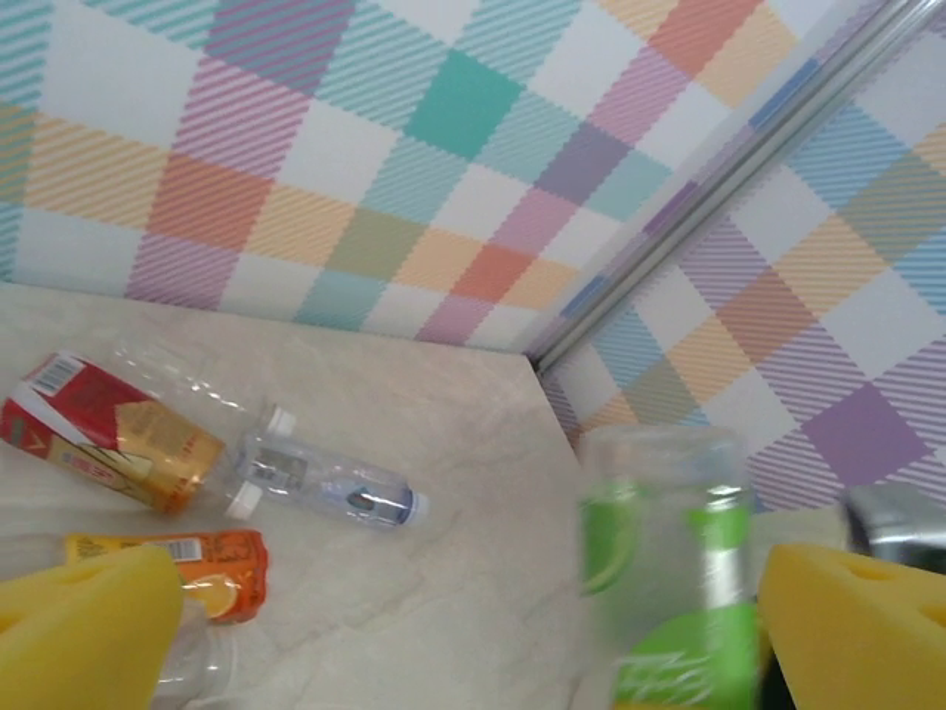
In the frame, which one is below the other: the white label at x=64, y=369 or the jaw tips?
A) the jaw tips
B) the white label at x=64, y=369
A) the jaw tips
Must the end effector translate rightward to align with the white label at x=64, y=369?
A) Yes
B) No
B) No
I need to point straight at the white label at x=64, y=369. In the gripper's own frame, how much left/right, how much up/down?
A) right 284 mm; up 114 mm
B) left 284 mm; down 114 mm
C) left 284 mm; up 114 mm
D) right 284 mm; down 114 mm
B) left 284 mm; down 114 mm
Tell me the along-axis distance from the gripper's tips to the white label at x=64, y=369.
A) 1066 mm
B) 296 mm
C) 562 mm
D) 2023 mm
B) 296 mm
